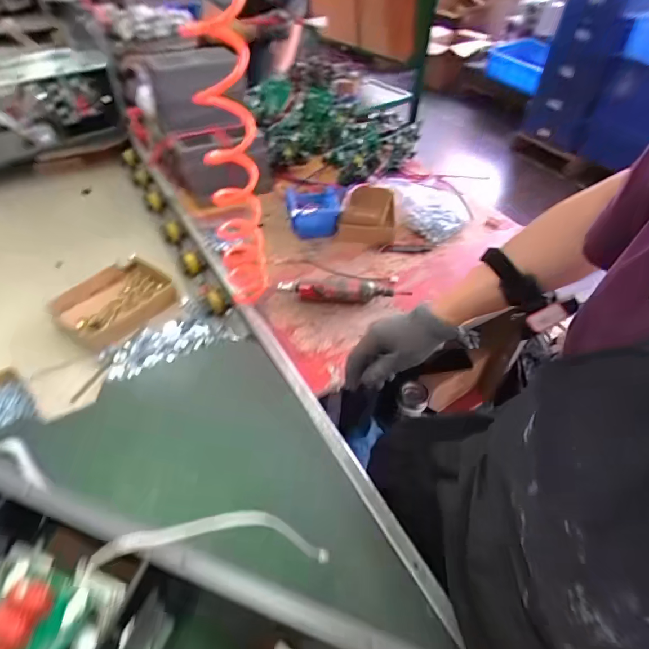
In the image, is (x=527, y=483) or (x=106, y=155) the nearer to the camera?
(x=527, y=483)

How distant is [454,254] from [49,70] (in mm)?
1369

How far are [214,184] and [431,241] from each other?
1.814 ft

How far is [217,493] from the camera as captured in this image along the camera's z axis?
566mm

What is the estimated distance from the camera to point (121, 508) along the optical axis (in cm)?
53.8

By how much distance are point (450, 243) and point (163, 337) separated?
0.681 metres

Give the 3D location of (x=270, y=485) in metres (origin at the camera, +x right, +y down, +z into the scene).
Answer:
(-0.075, 0.221, 0.583)

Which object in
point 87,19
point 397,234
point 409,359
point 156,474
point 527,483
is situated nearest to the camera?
point 527,483

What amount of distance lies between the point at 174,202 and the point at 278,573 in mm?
962

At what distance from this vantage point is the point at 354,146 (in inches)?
43.41

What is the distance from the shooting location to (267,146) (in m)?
1.120

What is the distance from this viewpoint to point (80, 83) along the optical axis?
1251 mm

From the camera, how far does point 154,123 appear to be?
110.5 centimetres

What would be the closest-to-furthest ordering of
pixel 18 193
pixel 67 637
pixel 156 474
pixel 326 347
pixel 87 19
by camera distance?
pixel 67 637 < pixel 156 474 < pixel 326 347 < pixel 18 193 < pixel 87 19

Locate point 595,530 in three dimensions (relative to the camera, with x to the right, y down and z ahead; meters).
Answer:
(0.139, 0.106, 0.218)

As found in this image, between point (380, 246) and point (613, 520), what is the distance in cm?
82.4

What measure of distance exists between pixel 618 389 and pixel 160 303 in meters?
0.851

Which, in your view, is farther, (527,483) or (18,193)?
(18,193)

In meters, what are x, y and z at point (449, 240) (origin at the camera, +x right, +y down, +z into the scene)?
(0.300, -0.202, 1.020)

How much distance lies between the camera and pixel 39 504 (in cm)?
33.6

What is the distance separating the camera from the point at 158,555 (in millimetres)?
312

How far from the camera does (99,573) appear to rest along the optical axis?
1.114ft

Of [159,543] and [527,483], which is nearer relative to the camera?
[527,483]
